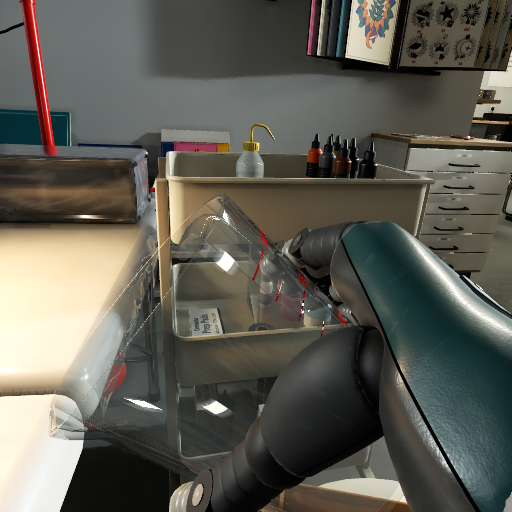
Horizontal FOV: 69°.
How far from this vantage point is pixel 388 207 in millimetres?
578

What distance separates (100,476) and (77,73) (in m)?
1.670

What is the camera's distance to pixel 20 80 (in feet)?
5.593

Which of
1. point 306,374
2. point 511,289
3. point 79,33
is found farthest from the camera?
point 511,289

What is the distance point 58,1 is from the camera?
162.1cm

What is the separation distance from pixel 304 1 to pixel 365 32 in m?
0.331

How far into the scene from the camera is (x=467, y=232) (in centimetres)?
193.6

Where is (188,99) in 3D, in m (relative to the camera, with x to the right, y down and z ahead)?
(-0.335, -0.776, 1.850)

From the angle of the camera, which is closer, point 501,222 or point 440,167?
point 440,167

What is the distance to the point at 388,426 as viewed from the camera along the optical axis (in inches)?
3.20

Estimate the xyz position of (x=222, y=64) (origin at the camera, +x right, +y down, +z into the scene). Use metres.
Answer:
(-0.163, -0.933, 1.817)

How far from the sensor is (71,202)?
2.428 feet

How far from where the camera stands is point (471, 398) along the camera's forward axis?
68 millimetres

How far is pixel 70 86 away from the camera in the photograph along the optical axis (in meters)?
1.746

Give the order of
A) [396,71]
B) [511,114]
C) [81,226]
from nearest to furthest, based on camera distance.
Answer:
[81,226] → [396,71] → [511,114]

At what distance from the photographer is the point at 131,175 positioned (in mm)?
744

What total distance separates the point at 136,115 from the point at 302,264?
1.891 meters

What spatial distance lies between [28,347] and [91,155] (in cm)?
47.6

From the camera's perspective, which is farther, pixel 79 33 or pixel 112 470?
pixel 79 33

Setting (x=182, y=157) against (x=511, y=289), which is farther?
(x=511, y=289)

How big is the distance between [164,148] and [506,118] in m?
4.981

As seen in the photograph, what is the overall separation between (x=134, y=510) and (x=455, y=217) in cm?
182.9

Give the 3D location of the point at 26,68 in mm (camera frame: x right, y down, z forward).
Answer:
(-1041, -850, 1692)
